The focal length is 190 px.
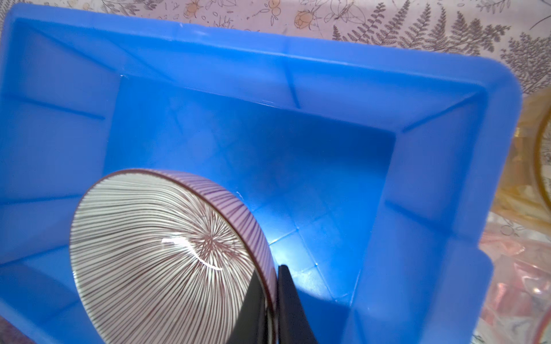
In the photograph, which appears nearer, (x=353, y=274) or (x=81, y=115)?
(x=353, y=274)

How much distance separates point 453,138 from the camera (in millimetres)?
100

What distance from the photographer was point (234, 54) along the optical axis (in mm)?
121

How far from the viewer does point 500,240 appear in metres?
0.160

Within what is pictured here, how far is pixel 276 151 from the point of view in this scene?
0.664 ft

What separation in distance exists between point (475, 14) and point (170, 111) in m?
0.313

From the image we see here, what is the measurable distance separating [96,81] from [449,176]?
1.113 ft

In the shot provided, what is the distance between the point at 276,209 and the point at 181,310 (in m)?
0.110

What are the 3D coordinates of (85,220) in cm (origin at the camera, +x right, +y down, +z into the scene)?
(-9.8, 2.6, 10.1)

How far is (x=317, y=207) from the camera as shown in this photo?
191 millimetres

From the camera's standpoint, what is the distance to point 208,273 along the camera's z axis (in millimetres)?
128

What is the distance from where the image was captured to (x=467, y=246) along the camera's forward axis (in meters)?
0.086

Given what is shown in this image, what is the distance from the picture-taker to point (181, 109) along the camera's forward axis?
0.755ft

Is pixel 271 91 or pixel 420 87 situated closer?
pixel 420 87

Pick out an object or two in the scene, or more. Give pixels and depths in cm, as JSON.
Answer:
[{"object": "blue bin", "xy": [328, 142], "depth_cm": 19.0}]

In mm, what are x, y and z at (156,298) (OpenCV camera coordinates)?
(-72, 77, 121)

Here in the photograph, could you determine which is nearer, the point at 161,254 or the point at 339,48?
the point at 339,48

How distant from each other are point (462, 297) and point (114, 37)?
0.847 feet
